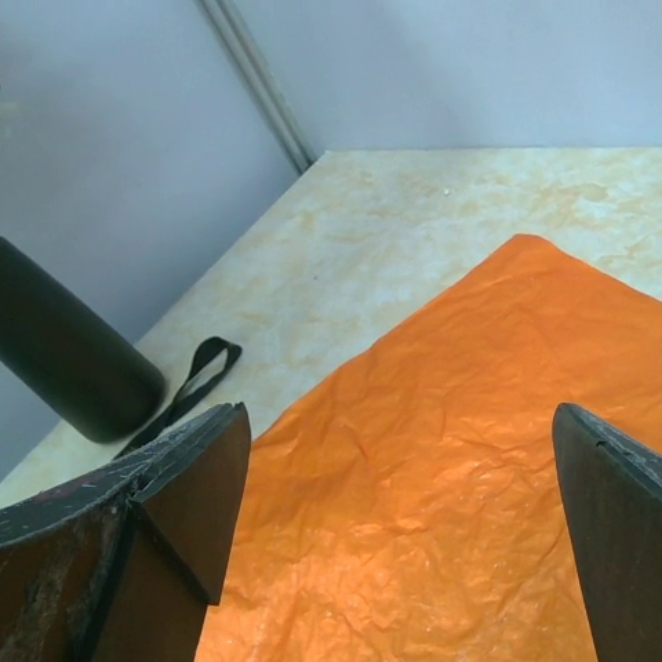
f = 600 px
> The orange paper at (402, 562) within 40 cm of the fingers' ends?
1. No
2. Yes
2
